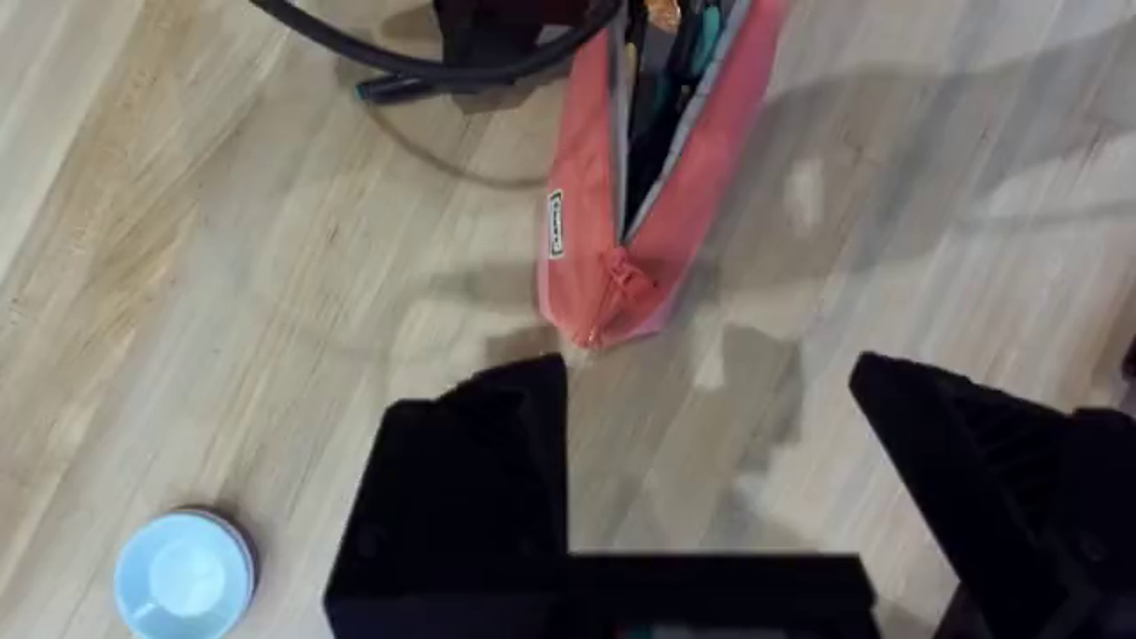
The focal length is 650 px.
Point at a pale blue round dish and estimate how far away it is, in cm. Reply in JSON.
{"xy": [187, 567], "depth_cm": 38.6}
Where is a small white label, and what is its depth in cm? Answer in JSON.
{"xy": [558, 194], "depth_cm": 35.7}
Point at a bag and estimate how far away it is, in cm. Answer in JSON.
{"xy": [616, 258], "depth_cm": 30.6}
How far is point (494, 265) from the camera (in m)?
0.40
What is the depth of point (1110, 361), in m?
0.39
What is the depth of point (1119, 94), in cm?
39.3
